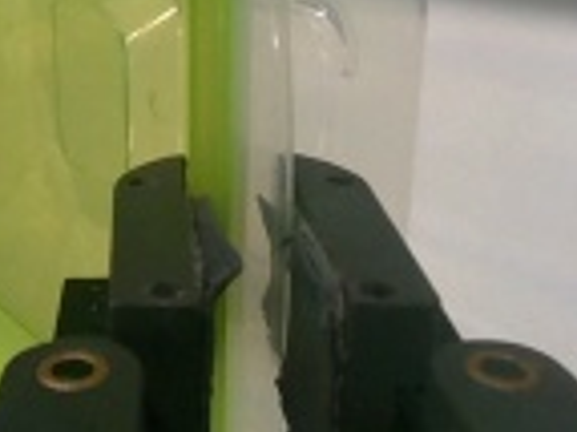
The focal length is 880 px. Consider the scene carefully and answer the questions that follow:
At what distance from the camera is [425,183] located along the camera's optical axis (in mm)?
243

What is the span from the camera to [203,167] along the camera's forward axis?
9.7 cm

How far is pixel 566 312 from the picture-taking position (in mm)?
205

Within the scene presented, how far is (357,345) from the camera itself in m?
0.075

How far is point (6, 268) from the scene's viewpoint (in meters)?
0.207

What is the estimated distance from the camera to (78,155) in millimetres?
174

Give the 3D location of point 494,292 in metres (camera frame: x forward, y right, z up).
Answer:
(0.216, 0.047, -0.018)

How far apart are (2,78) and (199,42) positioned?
10.4 cm

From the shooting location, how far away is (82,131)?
0.171 meters

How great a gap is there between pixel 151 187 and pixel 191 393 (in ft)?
0.096

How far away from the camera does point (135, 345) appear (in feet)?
0.245

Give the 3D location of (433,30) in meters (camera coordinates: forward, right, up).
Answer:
(0.273, 0.043, 0.056)

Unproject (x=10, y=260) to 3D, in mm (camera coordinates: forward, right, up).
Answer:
(204, -67, -11)

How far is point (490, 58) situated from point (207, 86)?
0.580 ft

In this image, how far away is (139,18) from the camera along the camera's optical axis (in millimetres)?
149
